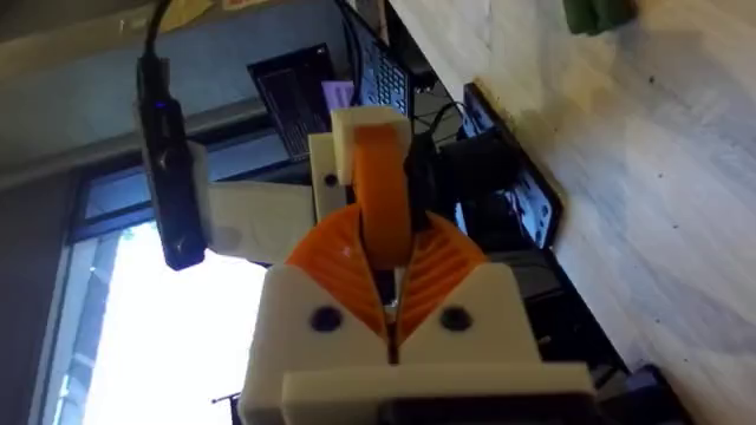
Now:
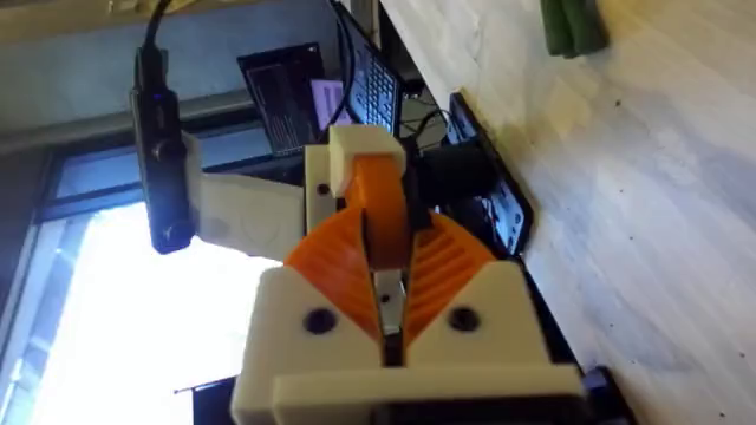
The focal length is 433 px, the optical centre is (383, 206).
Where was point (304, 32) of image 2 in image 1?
[312, 35]
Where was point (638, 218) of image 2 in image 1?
[682, 205]
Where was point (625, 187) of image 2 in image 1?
[665, 171]
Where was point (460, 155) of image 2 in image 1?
[478, 148]
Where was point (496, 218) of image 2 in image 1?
[522, 212]
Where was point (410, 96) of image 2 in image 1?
[422, 90]
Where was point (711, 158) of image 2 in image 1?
out of view
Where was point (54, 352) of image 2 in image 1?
[97, 368]
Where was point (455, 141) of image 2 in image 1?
[472, 133]
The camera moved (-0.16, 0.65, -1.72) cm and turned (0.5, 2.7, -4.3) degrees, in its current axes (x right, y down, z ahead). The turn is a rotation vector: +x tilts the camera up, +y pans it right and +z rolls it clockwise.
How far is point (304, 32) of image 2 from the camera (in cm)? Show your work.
In image 1: (312, 35)
Lens distortion: small
With the camera's turn undone = (312, 35) rotated by (-0.5, -2.7, 4.3) degrees = (304, 32)
Parallax in x = 304 − 304 = 0 px, too small to triangulate
Depth ≈ 309.3 cm
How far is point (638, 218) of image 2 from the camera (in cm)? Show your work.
In image 1: (682, 205)
Lens distortion: small
With the camera's turn undone = (682, 205) rotated by (-0.5, -2.7, 4.3) degrees = (652, 230)
Parallax in x = 652 − 638 = 14 px
Pixels from centre = 652 − 383 = 269 px
Depth = (focal length × move right − pixels from centre × move ahead) / parallax = (433 × (-0.16) − 269 × (-1.72)) / 14 = (-69.28 − (-462.68)) / 14 = 393.4 / 14 = 28.1 cm
